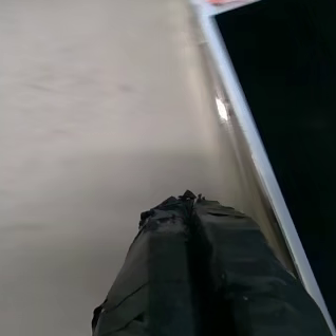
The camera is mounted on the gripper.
Prompt: More than 6 inches between the camera and the spot at pixel x=170, y=274?
Response: no

Prompt: Estimate depth: the spot at pixel x=71, y=58. Measure in inches.
Response: around 4.4 inches

Prompt: Quick one: depth of the spot at pixel x=111, y=197? Measure in inches.
Response: around 4.0 inches

Prompt: Depth to the spot at pixel x=72, y=97, please. Measure in inches.
Response: around 4.3 inches

Prompt: How far off is the spot at pixel x=189, y=150 from whoever took this picture? Measure in inches.
Response: around 4.1 inches

Prompt: What's the 3D distance the spot at pixel x=111, y=197 to the spot at pixel x=189, y=150? Measure in inches.
Response: around 0.9 inches

